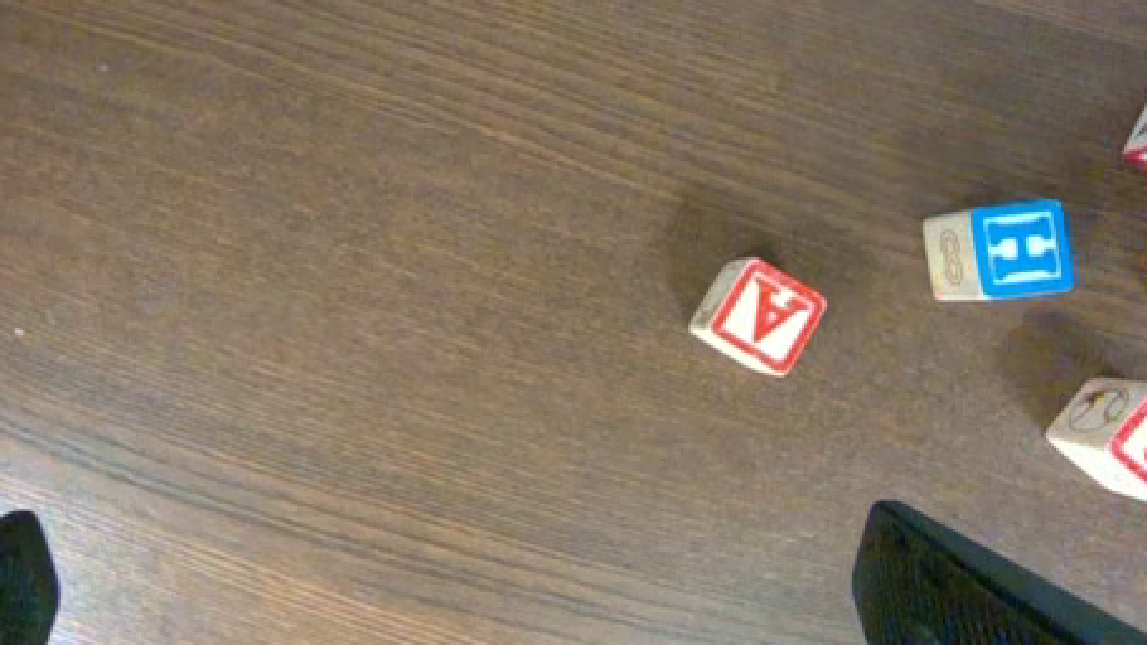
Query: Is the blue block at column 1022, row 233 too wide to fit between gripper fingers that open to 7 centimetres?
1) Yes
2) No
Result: 2) No
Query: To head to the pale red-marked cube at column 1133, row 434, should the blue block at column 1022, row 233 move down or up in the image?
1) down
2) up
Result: 1) down
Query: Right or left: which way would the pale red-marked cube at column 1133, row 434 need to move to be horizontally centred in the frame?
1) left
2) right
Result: 1) left
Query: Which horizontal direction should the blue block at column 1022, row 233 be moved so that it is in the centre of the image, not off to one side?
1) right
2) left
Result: 2) left
